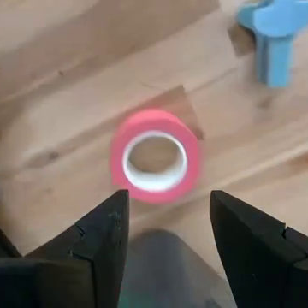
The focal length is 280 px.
What advance is still needed to bring the fingertips level with the pink tape roll at (155, 156)? Give it in cm.
10.4
